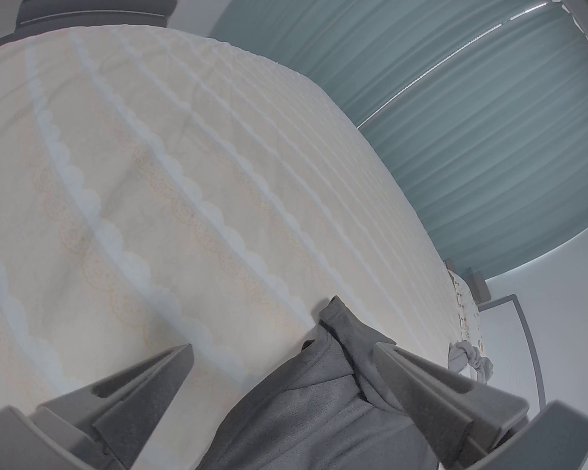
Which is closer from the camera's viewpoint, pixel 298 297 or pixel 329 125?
pixel 298 297

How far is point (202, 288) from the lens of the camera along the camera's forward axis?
0.13 metres

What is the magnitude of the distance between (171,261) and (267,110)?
13.31 inches

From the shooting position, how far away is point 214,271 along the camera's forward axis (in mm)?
139

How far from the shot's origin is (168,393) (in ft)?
0.19

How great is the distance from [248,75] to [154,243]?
0.46 metres

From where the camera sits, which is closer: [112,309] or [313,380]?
[112,309]

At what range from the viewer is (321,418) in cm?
12.1

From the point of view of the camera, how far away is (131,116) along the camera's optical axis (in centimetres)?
14.0

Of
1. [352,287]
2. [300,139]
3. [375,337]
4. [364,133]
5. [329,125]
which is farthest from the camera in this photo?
[364,133]

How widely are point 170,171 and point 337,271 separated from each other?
0.21 m

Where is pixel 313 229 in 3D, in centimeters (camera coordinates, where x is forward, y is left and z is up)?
(24.9, -2.4, 0.7)

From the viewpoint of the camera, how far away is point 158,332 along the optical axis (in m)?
0.09

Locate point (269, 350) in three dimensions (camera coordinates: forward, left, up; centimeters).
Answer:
(13.7, 1.8, -9.0)

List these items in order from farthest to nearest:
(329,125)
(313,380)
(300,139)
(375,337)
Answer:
(329,125) → (300,139) → (375,337) → (313,380)

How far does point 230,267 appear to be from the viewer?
0.490 ft

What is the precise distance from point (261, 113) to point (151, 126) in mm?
209

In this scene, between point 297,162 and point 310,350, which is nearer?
point 310,350

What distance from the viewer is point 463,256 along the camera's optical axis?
1.40 meters

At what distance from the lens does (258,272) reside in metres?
0.17

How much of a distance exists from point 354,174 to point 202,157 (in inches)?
16.22

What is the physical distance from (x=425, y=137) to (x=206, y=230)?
5.173 feet

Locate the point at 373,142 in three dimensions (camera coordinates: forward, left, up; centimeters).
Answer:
(134.4, -59.0, 68.5)
